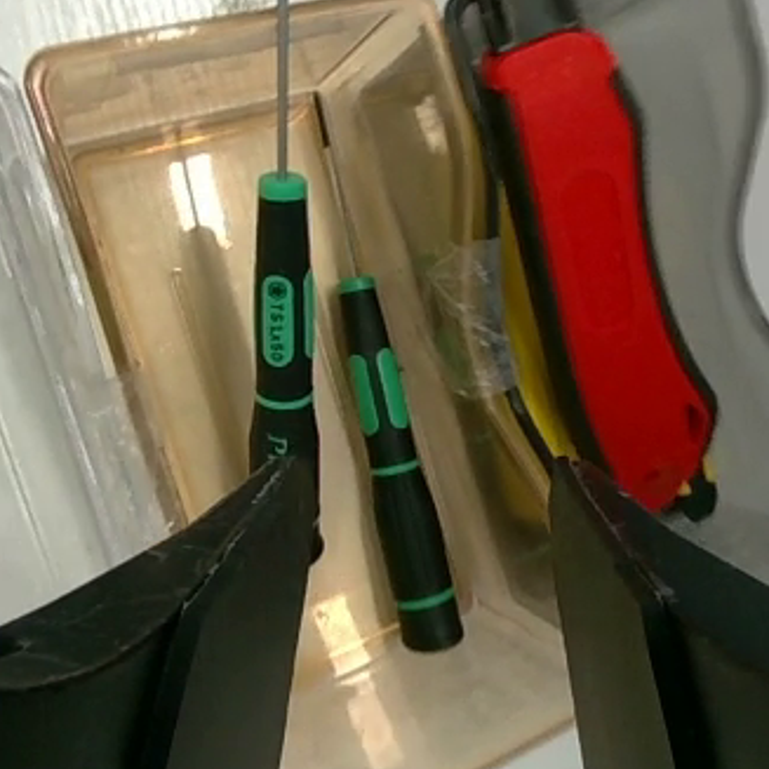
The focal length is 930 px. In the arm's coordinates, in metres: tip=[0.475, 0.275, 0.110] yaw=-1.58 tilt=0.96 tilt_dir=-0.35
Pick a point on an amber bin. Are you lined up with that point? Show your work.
Amber bin: at (154, 83)
Spot straight below the gripper: (307, 449)
Error right in the image ≈ -0.037 m
Error up in the image ≈ 0.072 m
Image right, in the arm's axes = (cos(yaw), sin(yaw)) = (cos(-1.58), sin(-1.58)) = (-0.009, -1.000)
Image up, in the arm's axes = (-sin(yaw), cos(yaw)) = (1.000, -0.009)
Move = error right * image right + error up * image up = -0.037 * (-0.009, -1.000) + 0.072 * (1.000, -0.009) = (0.072, 0.036) m
Goal = tip + move = (0.475, 0.275) + (0.072, 0.036) = (0.547, 0.311) m
Length of the move = sqrt(0.072^2 + 0.036^2) = 0.080 m
Lined up (within 0.02 m)? 0.080 >= 0.02, so no
